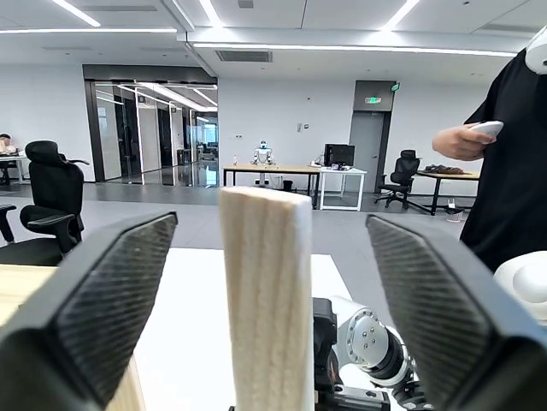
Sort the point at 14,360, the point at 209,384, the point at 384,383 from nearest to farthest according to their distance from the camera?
the point at 14,360, the point at 384,383, the point at 209,384

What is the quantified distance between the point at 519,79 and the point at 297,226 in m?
0.889

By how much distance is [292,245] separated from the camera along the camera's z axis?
2.86 inches

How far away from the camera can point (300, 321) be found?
0.073 meters

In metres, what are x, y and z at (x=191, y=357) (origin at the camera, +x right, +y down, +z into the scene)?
(-0.161, 0.295, 0.525)

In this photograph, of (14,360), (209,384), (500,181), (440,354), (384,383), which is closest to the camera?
(14,360)

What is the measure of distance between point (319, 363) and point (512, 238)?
656mm

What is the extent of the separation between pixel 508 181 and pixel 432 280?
770 millimetres

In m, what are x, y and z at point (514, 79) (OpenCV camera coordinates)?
(0.620, -0.336, 0.647)

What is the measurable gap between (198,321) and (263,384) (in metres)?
0.618

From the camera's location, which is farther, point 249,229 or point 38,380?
point 249,229

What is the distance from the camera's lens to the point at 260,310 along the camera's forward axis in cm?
7.3

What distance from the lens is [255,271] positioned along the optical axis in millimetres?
73

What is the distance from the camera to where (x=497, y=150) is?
65.7cm

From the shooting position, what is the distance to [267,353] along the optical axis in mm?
74

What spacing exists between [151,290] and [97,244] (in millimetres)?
20

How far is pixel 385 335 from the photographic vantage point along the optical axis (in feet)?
1.070

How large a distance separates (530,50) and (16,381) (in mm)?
828

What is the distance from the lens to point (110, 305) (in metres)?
0.058

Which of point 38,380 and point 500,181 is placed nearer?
point 38,380

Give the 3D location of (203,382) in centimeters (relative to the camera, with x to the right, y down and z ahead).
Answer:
(-12.2, 30.9, 47.0)

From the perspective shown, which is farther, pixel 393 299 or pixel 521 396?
pixel 393 299

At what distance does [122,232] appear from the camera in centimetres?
6.7
